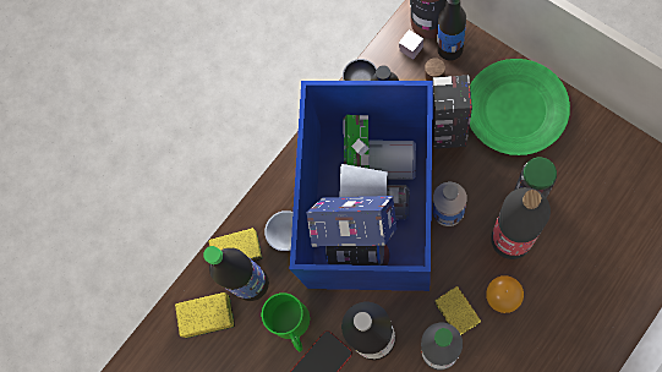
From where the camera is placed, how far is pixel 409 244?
155.1 centimetres

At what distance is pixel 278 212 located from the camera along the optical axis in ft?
5.292

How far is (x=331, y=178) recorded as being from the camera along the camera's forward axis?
1.619 meters

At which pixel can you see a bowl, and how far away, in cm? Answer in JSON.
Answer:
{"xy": [359, 70], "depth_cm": 168.8}

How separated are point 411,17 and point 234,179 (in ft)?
3.312

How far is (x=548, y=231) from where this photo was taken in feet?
5.001

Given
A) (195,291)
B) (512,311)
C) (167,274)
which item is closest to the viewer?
(512,311)

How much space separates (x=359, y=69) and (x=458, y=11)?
0.937 ft

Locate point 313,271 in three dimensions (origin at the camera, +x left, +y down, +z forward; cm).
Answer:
(3.2, 15.9, 135.2)

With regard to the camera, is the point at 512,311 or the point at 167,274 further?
the point at 167,274

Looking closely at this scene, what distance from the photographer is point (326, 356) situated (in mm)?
1497

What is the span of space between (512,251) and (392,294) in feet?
0.882

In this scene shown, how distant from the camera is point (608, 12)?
8.120ft

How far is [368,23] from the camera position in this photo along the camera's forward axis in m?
2.573

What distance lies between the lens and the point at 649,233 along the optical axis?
149.6 cm

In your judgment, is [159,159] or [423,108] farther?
[159,159]

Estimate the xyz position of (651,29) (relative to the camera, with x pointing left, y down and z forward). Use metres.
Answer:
(-1.098, -0.536, 2.437)

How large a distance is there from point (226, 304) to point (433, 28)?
2.507 feet
